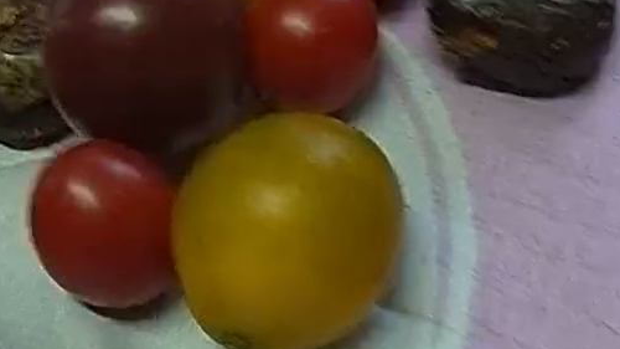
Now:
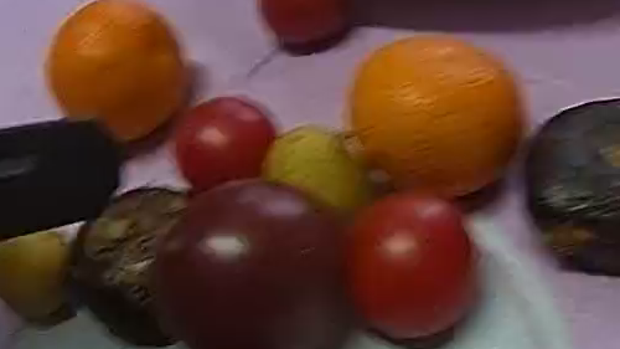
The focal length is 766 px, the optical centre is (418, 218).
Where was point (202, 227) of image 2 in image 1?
out of view
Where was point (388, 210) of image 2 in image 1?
out of view
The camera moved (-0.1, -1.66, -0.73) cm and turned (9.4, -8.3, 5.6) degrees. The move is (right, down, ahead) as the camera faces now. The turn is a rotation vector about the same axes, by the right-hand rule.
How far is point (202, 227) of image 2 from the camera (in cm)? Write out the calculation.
Same point in image 1: out of view, so can't triangulate
Estimated depth ≈ 15.1 cm
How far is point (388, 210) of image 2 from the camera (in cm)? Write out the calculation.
Same point in image 1: out of view, so can't triangulate
Estimated depth ≈ 16.5 cm
